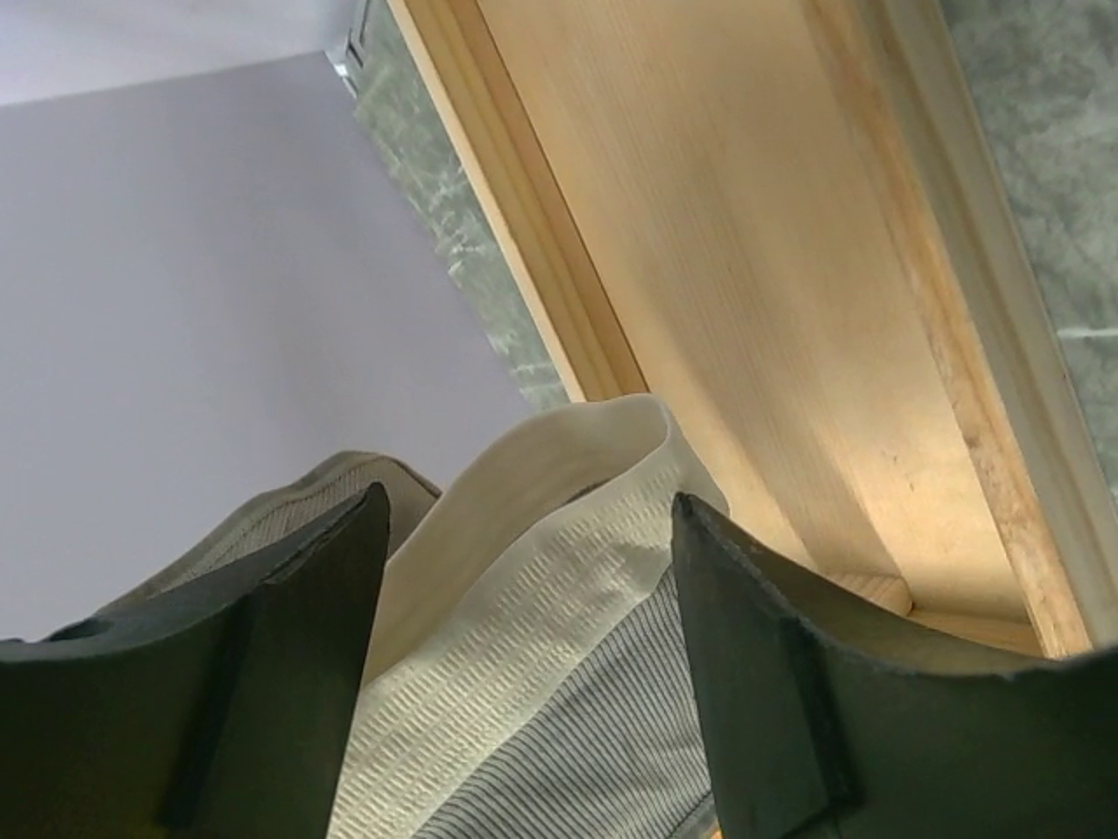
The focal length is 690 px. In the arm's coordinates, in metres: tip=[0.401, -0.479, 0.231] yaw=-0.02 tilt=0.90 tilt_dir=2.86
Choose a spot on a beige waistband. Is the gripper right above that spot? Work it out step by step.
Beige waistband: pixel (524, 612)
Where the gripper would land: (920, 284)
Offset right in the image ~ 0.006 m (measured parallel to the ground, though from here the point appears left of the landing spot)
Offset up in the image ~ -0.027 m
Image right, in the arm's axes = (cos(yaw), sin(yaw)) = (cos(-0.02), sin(-0.02)) = (1.000, -0.020)
Image up, in the arm's axes = (-sin(yaw), cos(yaw)) = (0.020, 1.000)
Move = offset right * image right + offset up * image up = 0.006 * (1.000, -0.020) + (-0.027) * (0.020, 1.000) = (0.005, -0.027) m
New position = tip + move = (0.401, -0.479) + (0.005, -0.027) = (0.406, -0.506) m
Length of the move = sqrt(0.005**2 + (-0.027)**2) = 0.027 m
Lined up (within 0.02 m)? 0.027 >= 0.02, so no
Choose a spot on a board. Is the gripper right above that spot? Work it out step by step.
Board: pixel (752, 298)
Where the gripper would land: (920, 284)
Offset right in the image ~ -0.088 m
Offset up in the image ~ -0.055 m
Image right, in the arm's axes = (cos(yaw), sin(yaw)) = (cos(-0.02), sin(-0.02)) = (1.000, -0.020)
Image up, in the arm's axes = (-sin(yaw), cos(yaw)) = (0.020, 1.000)
Move = offset right * image right + offset up * image up = -0.088 * (1.000, -0.020) + (-0.055) * (0.020, 1.000) = (-0.089, -0.053) m
New position = tip + move = (0.401, -0.479) + (-0.089, -0.053) = (0.312, -0.532) m
Length of the move = sqrt((-0.089)**2 + (-0.053)**2) = 0.104 m
Lined up (within 0.02 m)? 0.104 >= 0.02, so no
